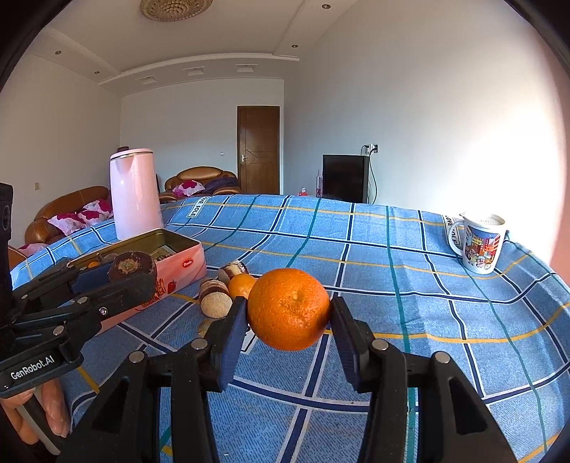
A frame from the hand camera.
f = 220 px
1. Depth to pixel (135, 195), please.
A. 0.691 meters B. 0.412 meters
B
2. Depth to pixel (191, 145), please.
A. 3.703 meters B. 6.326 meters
A
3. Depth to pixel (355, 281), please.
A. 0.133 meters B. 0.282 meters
B
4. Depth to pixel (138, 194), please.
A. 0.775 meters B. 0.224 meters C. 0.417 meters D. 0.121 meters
C
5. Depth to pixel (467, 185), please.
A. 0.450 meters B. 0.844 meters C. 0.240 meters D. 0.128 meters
B
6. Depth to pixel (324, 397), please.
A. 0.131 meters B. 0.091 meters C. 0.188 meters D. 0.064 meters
A
